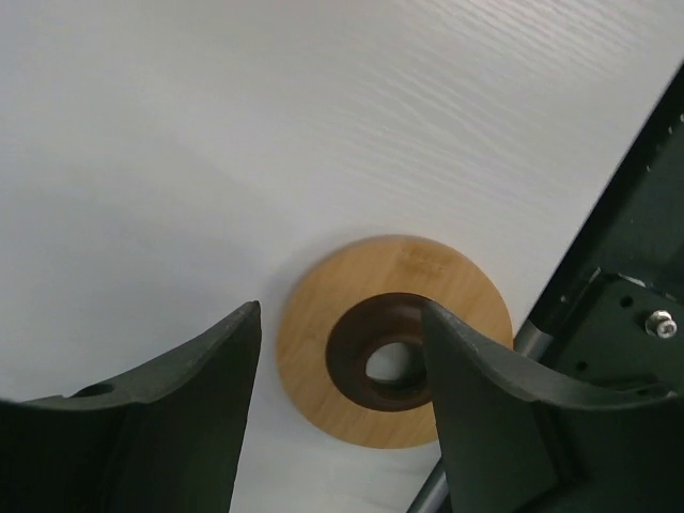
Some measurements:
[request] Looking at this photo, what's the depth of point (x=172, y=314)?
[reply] Approximately 212mm.
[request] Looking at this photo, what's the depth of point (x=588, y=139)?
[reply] Approximately 188mm.
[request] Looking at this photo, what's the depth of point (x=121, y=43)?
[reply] Approximately 171mm.
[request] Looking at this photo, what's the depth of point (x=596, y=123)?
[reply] Approximately 186mm.
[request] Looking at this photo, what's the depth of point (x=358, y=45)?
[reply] Approximately 173mm.
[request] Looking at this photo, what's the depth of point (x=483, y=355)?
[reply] Approximately 94mm.
